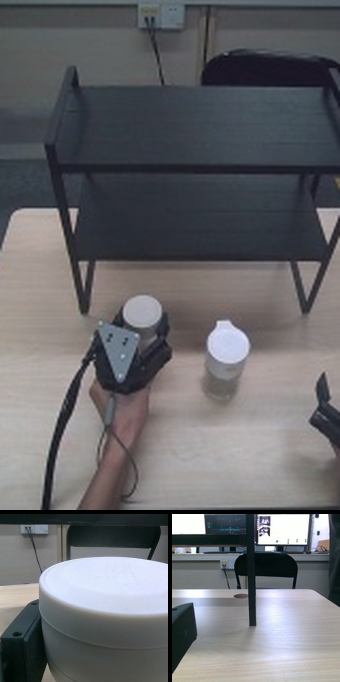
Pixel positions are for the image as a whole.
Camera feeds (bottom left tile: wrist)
the depth at point column 157, row 555?
61.1 in.
What depth would a depth sensor at the camera report for the jar at pixel column 123, row 628?
2.4 in.
How far away from the viewer does point column 57, row 541 sit?
53.7 in.
For this image, is point column 136, row 543 less than 17 in away from the camera? Write 1 for yes and 0 for no.
0
From where this photo was taken, how far away is point column 83, row 650?
2.7 in.
Which lies at the greater depth: point column 18, row 536 or point column 139, row 531?
Point column 18, row 536.
Find the distance between point column 129, row 555 and the camera.
56.3 in.
If you stretched a string from point column 139, row 531 straight to the jar at pixel column 123, row 628, how long would it be?
38.6 in.
